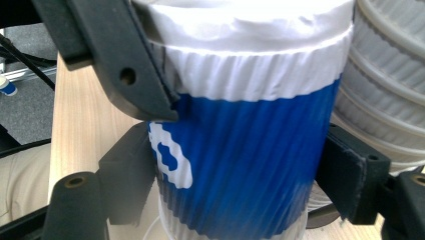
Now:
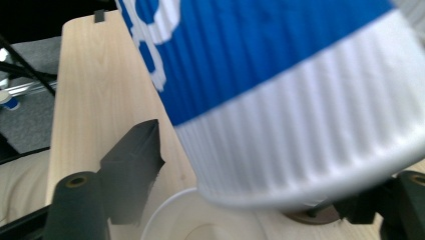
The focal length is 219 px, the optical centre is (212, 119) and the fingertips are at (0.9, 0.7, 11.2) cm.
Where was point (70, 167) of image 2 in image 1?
[70, 167]
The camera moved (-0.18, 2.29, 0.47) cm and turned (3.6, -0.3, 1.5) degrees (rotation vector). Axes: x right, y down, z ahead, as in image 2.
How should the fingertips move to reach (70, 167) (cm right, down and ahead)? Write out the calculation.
Same point in image 1: (70, 167)
Lens distortion: small
Corrected for the turn = (70, 167) rotated by (-3.6, 0.3, -1.5) degrees = (71, 185)
Shift in y = 185 - 167 = 18 px
Pixels from centre = 185 - 119 = 66 px
Depth = (focal length * move down - pixels from centre * move ahead) / shift = (219 * 2.29 - 66 * 0.47) / 18 = (501.51 - 31.02) / 18 = 470.49 / 18 = 26.1 cm
Right of the camera = (x - centre x) * depth / focal length = (70 - 212) * 26.1 / 219 = -16.9 cm
Down from the camera = (y - centre y) * depth / focal length = (167 - 119) * 26.1 / 219 = 5.7 cm
From the fingertips = (right, down, depth) - fingertips = (-16.9, 5.7, 26.1) - (0.9, 0.7, 11.2) = (-17.8, 5.0, 14.9) cm
Between the fingers? no
